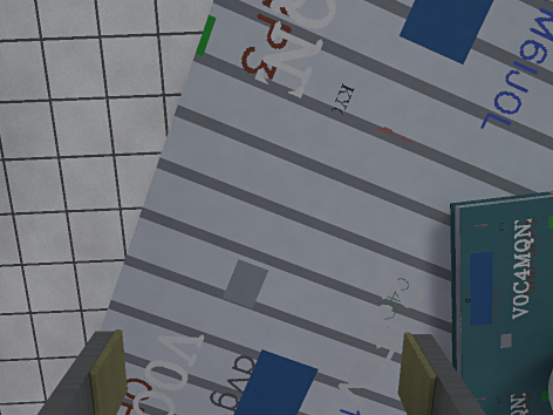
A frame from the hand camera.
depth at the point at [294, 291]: 24 centimetres.
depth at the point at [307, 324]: 25 centimetres.
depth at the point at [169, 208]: 23 centimetres.
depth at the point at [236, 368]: 25 centimetres.
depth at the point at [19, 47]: 22 centimetres.
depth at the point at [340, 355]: 25 centimetres.
